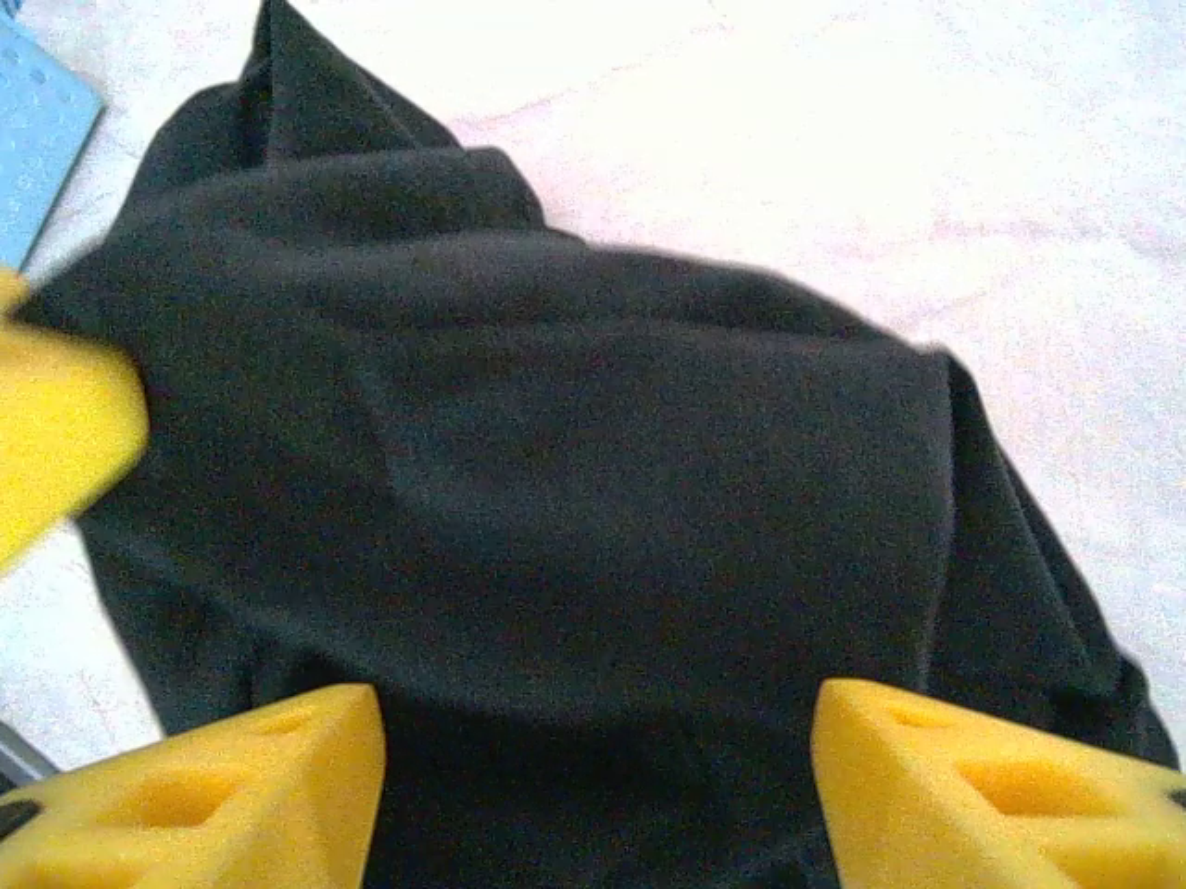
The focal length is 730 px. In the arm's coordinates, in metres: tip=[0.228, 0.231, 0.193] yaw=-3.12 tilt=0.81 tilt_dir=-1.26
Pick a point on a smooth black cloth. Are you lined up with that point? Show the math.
Smooth black cloth: at (612, 499)
Where the gripper would land if lowered vertically: (641, 712)
Offset right in the image ≈ -0.002 m
Offset up in the image ≈ 0.033 m
Image right, in the arm's axes = (cos(yaw), sin(yaw)) = (cos(-3.12), sin(-3.12)) = (-1.000, -0.022)
Image up, in the arm's axes = (-sin(yaw), cos(yaw)) = (0.022, -1.000)
Move = offset right × image right + offset up × image up = -0.002 × (-1.000, -0.022) + 0.033 × (0.022, -1.000) = (0.003, -0.033) m
Target = tip + move = (0.228, 0.231) + (0.003, -0.033) = (0.231, 0.198) m
Distance to move = √(0.003² + (-0.033)²) = 0.033 m
Lined up (within 0.02 m)? 0.033 ≥ 0.02, so no
